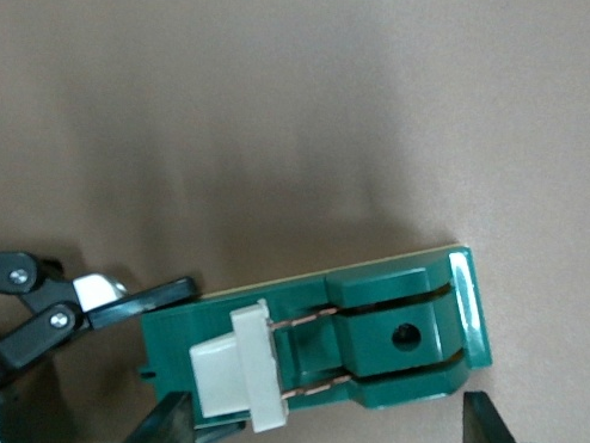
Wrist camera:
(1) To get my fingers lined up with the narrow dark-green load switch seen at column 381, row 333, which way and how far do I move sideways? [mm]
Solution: 18 mm to the right.
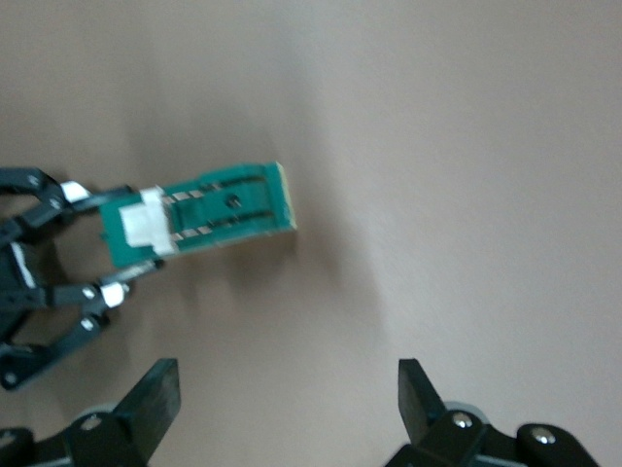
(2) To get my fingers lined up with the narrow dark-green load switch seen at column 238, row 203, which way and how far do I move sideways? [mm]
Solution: 33 mm to the left.
